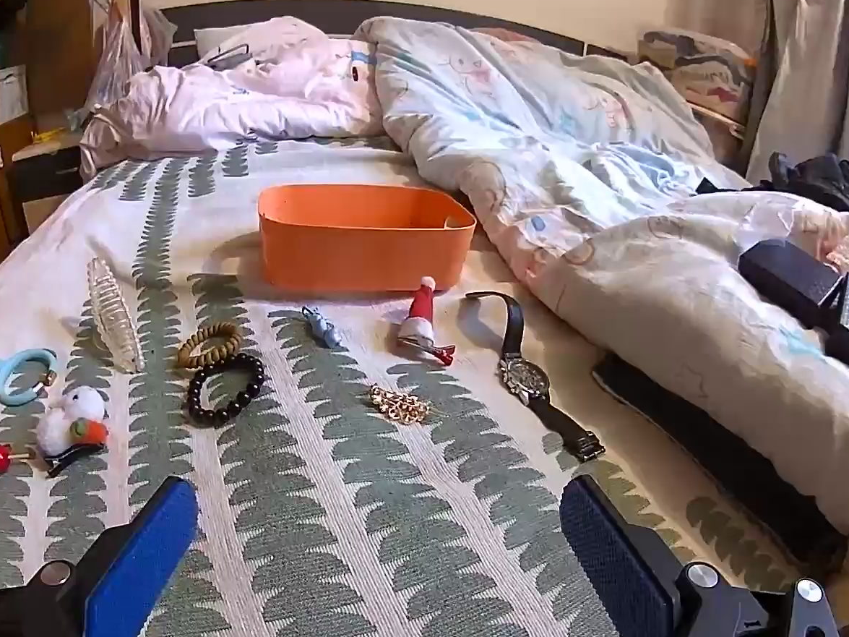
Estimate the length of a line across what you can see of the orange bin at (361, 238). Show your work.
Physical size ≈ 18.9 cm
Opposite edges: (260, 240), (473, 237)
Size in pixels = √((473 − 260)² + (240 − 237)²) = 213 px
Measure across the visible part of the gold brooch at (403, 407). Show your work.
Physical size ≈ 3.9 cm
Opposite edges: (369, 399), (427, 414)
Size in pixels = √((427 − 369)² + (414 − 399)²) = 60 px
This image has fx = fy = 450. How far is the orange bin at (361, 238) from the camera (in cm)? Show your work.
Depth = focal length × physical size / size in pixels = 450 × 18.9 / 213 = 39.9 cm
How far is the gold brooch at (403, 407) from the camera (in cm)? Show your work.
Depth = focal length × physical size / size in pixels = 450 × 3.9 / 60 = 29.2 cm
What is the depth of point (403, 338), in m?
0.348
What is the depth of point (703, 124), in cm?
120.8
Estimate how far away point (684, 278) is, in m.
0.295
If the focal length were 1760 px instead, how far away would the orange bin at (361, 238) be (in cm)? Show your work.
Depth = focal length × physical size / size in pixels = 1760 × 18.9 / 213 = 156.2 cm
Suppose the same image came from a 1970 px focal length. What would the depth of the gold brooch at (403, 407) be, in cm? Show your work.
Depth = focal length × physical size / size in pixels = 1970 × 3.9 / 60 = 128.1 cm
